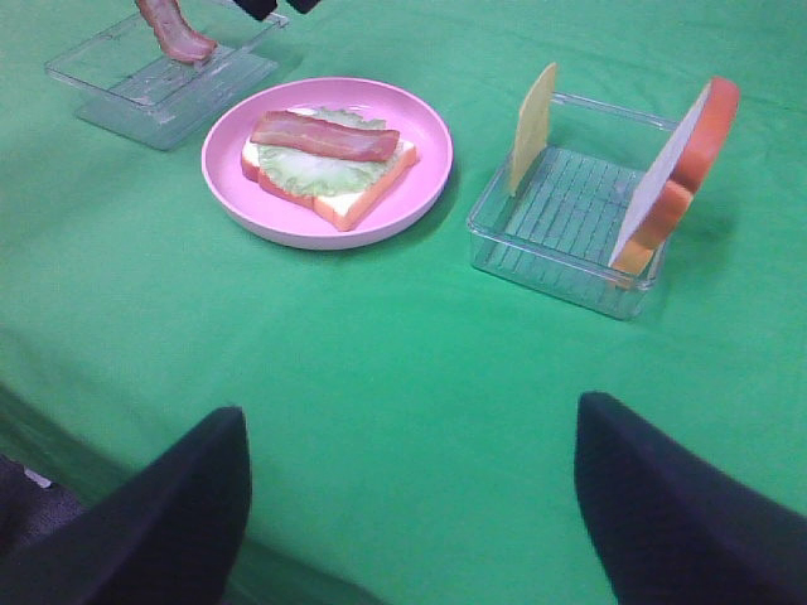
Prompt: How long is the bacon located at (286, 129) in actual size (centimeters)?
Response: 11.9

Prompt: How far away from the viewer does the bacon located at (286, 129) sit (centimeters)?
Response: 52.8

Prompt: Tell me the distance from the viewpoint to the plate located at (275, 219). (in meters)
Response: 0.497

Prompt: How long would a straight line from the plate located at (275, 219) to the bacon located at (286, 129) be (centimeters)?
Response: 8.4

